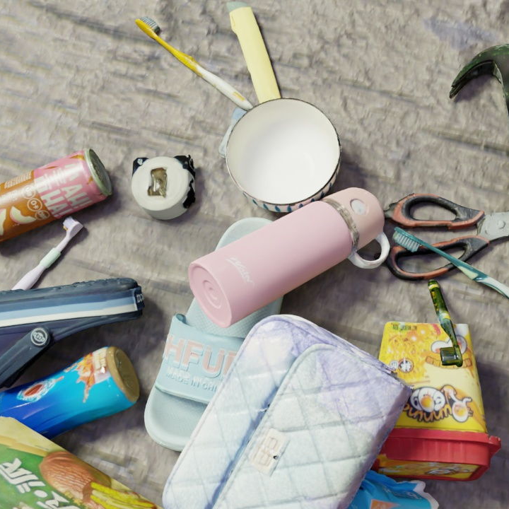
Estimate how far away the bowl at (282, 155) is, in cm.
67.6
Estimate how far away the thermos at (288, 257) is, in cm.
61.2
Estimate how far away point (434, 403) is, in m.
0.53
